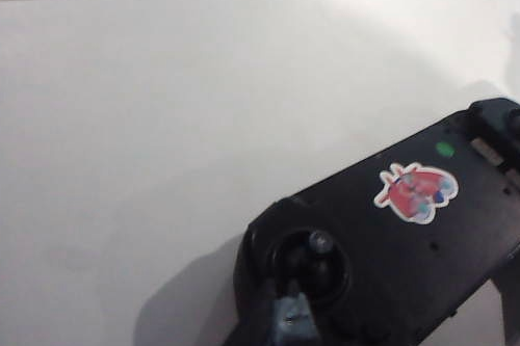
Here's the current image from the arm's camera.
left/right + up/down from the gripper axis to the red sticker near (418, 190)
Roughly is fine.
0.06 metres to the right, then 0.08 metres down
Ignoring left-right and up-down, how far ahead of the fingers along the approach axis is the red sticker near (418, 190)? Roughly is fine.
~0.13 metres
